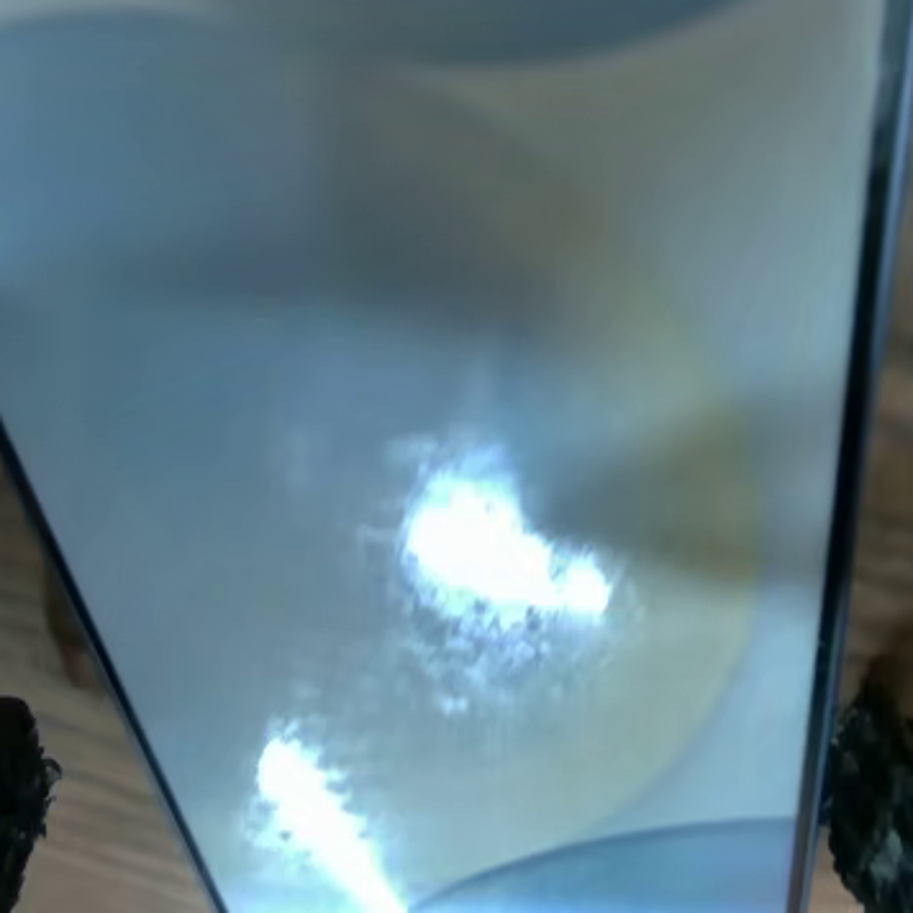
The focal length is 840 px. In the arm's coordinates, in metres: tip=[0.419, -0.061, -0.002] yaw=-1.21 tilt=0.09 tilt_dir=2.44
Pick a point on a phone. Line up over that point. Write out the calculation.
Phone: at (401, 262)
Going straight down, the gripper lands at: (445, 724)
Offset right in the image ≈ -0.004 m
Offset up in the image ≈ 0.055 m
Image right, in the arm's axes = (cos(yaw), sin(yaw)) = (cos(-1.21), sin(-1.21)) = (0.353, -0.936)
Image up, in the arm's axes = (-sin(yaw), cos(yaw)) = (0.936, 0.353)
Move = offset right * image right + offset up * image up = -0.004 * (0.353, -0.936) + 0.055 * (0.936, 0.353) = (0.050, 0.023) m
Goal = tip + move = (0.419, -0.061) + (0.050, 0.023) = (0.469, -0.038) m
Length of the move = sqrt(0.050^2 + 0.023^2) = 0.055 m
Already lined up (within 0.02 m)? 0.055 >= 0.02, so no
